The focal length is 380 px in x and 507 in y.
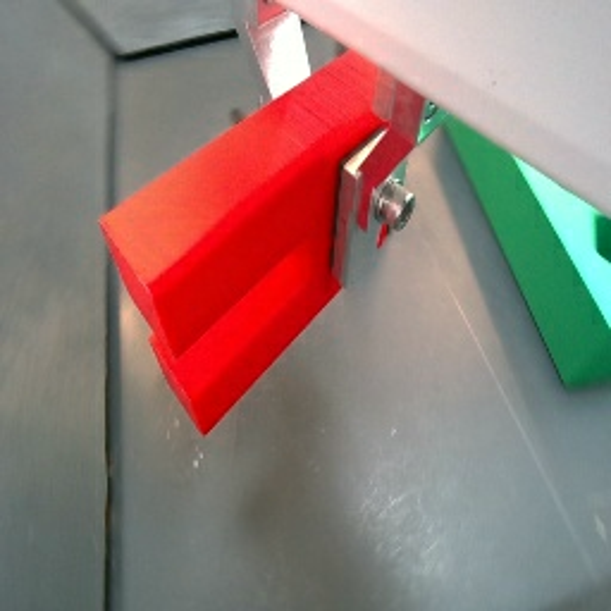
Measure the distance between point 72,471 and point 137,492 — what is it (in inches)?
1.43

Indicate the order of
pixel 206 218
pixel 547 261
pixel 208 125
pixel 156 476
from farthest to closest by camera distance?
1. pixel 208 125
2. pixel 547 261
3. pixel 156 476
4. pixel 206 218

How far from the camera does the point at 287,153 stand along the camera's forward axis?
0.109 meters

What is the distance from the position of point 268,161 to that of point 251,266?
0.077 ft

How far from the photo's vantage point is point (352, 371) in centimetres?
25.3

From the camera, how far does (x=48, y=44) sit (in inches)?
14.51

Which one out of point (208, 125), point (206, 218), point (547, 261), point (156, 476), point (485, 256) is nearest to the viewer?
point (206, 218)

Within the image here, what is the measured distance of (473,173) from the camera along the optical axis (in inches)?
12.74

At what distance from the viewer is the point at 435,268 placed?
0.953ft

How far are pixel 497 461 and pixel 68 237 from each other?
31.5 cm

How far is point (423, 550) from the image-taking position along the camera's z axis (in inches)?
8.01

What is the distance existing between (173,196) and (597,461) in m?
0.262

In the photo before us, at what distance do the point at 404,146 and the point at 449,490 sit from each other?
160 mm

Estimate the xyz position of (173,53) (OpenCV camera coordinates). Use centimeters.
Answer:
(-15.2, -23.1, 44.9)

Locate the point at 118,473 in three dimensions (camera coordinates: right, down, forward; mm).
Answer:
(-110, 76, 227)

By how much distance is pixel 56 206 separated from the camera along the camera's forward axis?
0.923ft

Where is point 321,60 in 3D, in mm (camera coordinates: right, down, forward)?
(26, -214, 430)

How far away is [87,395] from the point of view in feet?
0.758

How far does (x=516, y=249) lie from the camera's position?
0.910 ft

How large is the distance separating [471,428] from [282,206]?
18.5cm

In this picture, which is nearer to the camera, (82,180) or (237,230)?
(237,230)

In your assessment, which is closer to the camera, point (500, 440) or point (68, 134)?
point (500, 440)

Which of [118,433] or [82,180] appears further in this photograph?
[82,180]
